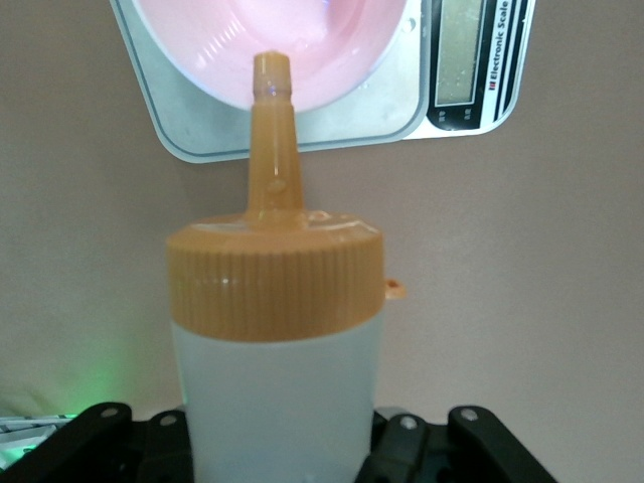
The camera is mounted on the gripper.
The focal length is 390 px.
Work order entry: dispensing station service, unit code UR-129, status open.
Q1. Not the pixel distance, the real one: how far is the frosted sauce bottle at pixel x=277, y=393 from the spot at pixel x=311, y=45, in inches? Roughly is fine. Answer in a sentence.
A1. The distance of the frosted sauce bottle at pixel x=277, y=393 from the spot at pixel x=311, y=45 is about 6 in.

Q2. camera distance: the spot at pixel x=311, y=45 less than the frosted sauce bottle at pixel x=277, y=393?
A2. no

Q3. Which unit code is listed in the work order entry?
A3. The unit code listed is UR-129.

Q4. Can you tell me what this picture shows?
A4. A translucent squeeze bottle with an orange-yellow nozzle cap sits between black gripper fingers, with a pink bowl on an electronic scale beyond it on a plain surface.

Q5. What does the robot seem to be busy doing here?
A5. It seems to be holding a squeeze bottle near a bowl on a scale, perhaps to dispense something into it.

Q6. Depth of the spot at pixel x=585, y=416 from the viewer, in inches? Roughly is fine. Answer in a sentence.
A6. Relative to the camera, the spot at pixel x=585, y=416 sits at a depth of 16 in.

